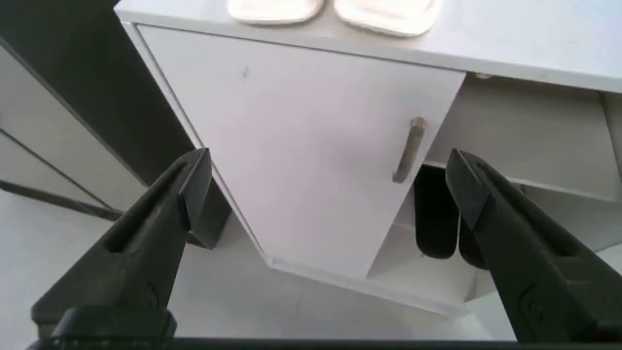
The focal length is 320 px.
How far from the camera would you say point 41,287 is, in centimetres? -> 95.1 cm.
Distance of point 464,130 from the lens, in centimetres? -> 45.3 cm.
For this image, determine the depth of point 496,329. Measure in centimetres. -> 82.8 cm.
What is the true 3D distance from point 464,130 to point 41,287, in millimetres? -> 1212 mm.
